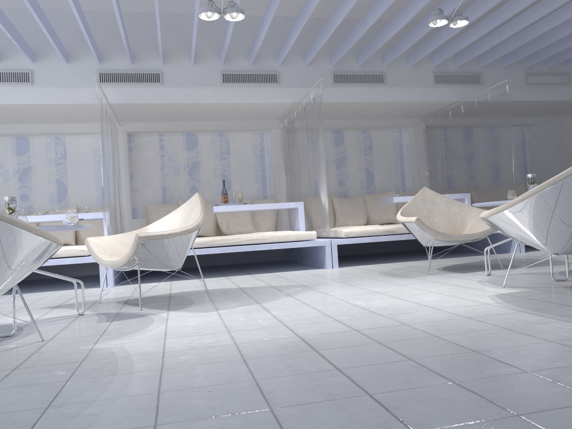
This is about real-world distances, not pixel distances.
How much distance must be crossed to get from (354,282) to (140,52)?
382 cm

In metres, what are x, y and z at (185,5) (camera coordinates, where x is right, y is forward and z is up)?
(-1.15, 5.69, 2.40)

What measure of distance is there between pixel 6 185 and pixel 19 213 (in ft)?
1.32

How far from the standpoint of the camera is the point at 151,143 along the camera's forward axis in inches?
272

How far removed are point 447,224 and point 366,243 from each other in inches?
112

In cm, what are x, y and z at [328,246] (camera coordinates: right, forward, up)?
(43, 510, -32)

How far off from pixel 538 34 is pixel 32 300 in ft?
19.2

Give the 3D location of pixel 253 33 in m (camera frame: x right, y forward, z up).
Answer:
(-0.40, 6.07, 2.21)

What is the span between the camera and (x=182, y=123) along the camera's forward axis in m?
6.82

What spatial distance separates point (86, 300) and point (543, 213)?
313cm

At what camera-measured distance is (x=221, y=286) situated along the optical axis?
407 cm

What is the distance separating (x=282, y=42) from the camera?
6143mm

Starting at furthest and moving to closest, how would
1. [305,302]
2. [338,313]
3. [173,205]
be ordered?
[173,205] → [305,302] → [338,313]

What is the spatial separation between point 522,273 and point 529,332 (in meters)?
2.03

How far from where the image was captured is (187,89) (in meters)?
5.87

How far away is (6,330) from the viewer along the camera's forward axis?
8.53 feet

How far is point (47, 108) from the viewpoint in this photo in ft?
18.8

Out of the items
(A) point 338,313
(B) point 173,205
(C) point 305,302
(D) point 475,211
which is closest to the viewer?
(A) point 338,313

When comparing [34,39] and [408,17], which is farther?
[34,39]

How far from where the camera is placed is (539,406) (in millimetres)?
1128

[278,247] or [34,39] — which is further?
[34,39]

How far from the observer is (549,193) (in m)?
2.50

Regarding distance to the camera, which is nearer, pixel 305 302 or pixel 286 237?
pixel 305 302
